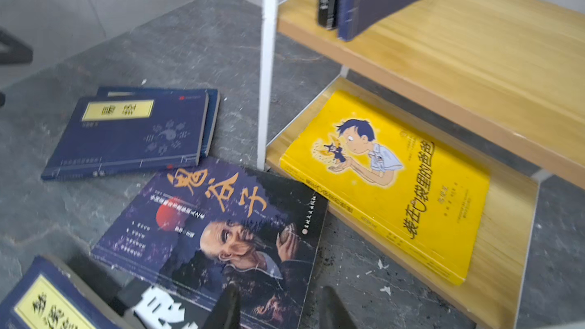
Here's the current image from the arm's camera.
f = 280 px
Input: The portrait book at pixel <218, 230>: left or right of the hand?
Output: left
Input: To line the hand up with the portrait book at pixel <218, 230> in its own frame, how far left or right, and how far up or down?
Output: left: 6.8cm, down: 12.0cm
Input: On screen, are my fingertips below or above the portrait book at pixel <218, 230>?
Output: below
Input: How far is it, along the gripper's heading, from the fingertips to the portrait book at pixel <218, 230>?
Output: about 15.7cm
